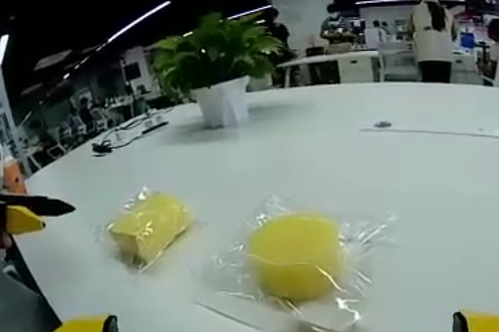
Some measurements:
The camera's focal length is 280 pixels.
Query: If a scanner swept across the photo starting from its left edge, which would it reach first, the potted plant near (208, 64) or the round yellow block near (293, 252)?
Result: The potted plant
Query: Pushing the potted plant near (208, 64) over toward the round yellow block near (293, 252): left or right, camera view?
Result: Right
